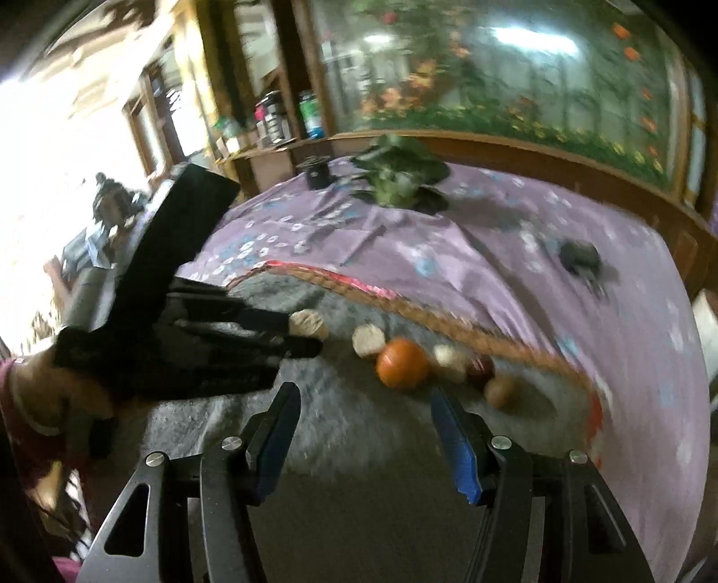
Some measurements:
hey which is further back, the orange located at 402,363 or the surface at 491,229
The surface at 491,229.

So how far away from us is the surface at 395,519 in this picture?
~12.8 centimeters.

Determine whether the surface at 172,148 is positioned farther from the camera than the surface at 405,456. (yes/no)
Yes.

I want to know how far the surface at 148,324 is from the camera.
~9.2 centimeters.

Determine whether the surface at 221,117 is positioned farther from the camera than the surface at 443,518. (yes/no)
Yes.

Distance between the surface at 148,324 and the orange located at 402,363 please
~14.4 centimeters.

